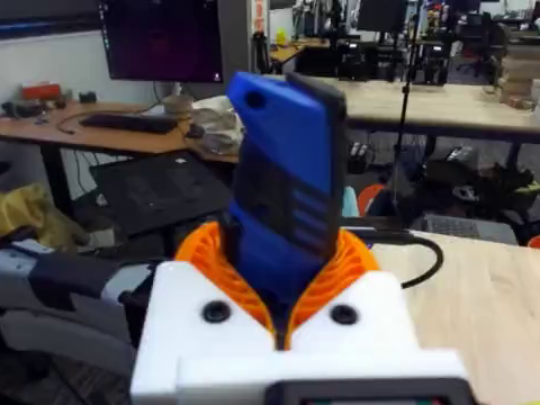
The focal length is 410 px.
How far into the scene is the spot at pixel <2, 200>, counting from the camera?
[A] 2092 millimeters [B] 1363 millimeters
B
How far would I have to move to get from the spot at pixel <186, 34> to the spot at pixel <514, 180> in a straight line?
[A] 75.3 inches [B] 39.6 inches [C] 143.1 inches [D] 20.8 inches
A
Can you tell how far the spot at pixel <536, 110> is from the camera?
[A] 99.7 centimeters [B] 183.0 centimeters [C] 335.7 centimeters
B
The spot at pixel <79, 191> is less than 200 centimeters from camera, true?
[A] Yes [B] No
B
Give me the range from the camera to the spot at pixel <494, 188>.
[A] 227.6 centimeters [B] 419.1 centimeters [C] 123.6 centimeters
A
